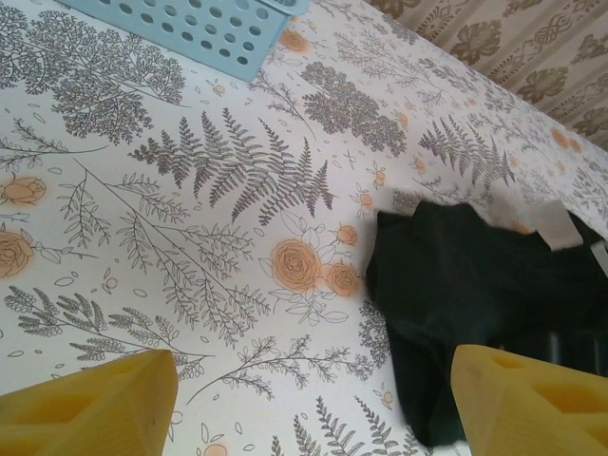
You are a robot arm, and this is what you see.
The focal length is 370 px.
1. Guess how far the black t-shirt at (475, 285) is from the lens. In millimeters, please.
~262 mm.
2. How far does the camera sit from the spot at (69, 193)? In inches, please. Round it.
~9 in.
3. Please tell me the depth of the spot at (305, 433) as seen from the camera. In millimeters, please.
~230 mm.
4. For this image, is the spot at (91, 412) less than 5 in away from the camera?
Yes.
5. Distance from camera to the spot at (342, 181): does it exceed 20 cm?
Yes.
